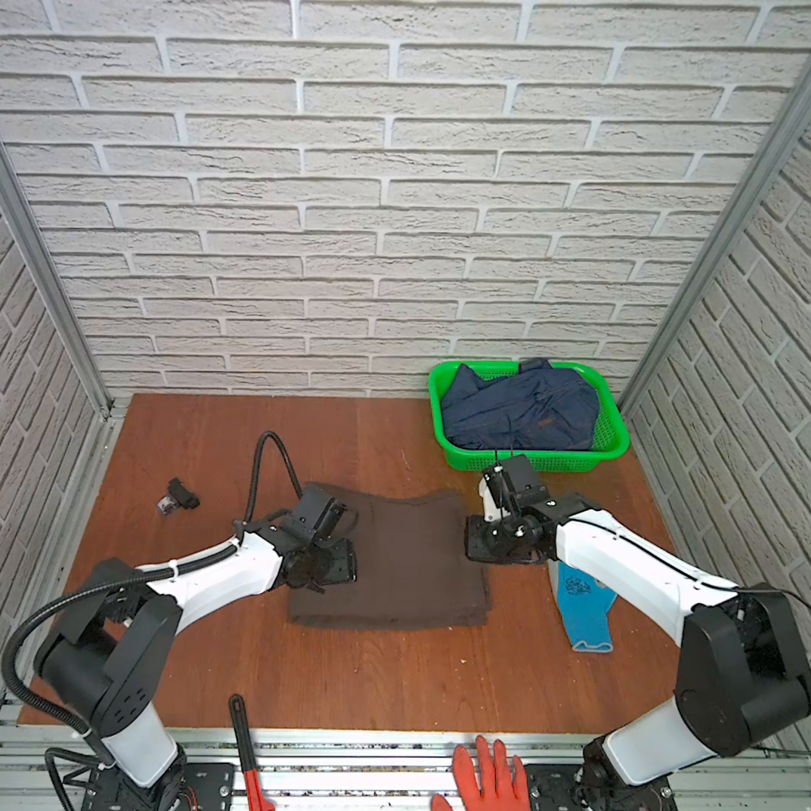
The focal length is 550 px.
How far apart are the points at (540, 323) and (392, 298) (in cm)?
31.5
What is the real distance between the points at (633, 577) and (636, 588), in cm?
1.2
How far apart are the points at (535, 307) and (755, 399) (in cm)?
41.0
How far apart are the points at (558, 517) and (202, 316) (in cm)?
80.6
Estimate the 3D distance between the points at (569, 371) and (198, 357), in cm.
79.5
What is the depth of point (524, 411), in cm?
115.1
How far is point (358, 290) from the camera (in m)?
1.073
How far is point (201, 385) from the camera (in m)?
1.251
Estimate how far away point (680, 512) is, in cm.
108.7
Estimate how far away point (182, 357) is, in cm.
119.4
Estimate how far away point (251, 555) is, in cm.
60.9
